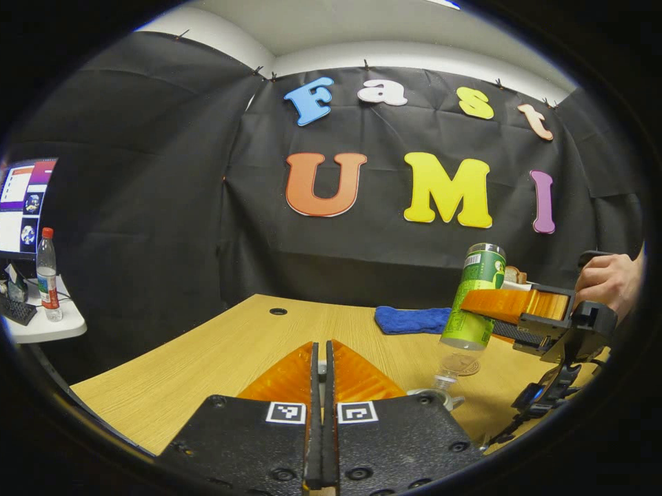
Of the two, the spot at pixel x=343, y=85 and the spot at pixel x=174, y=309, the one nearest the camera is the spot at pixel x=174, y=309.
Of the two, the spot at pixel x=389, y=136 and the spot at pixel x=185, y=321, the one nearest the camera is the spot at pixel x=185, y=321.
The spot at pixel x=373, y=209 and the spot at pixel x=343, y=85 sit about 0.790 m from each other.
